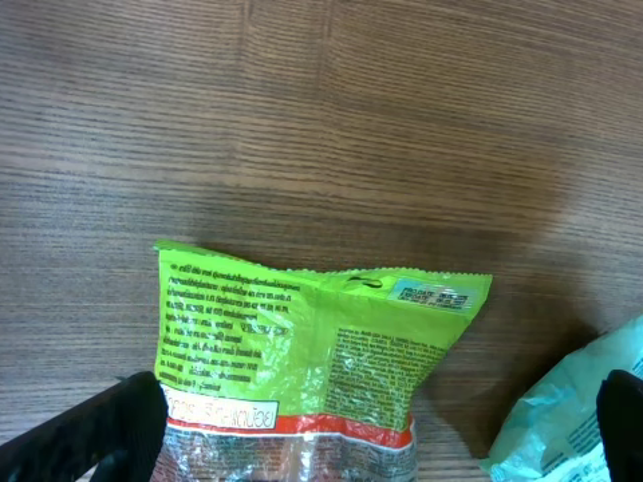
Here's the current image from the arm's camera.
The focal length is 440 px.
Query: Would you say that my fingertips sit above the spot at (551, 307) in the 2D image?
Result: no
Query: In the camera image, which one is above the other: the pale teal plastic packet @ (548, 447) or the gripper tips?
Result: the gripper tips
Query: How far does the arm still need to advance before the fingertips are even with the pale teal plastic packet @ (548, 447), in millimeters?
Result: 77
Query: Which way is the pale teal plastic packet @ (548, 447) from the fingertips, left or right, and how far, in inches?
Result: 3.2 right
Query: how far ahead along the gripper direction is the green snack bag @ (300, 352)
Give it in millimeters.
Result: 70
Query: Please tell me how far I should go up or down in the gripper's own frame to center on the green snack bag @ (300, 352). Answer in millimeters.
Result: 48 down
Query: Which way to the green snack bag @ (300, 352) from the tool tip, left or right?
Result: left
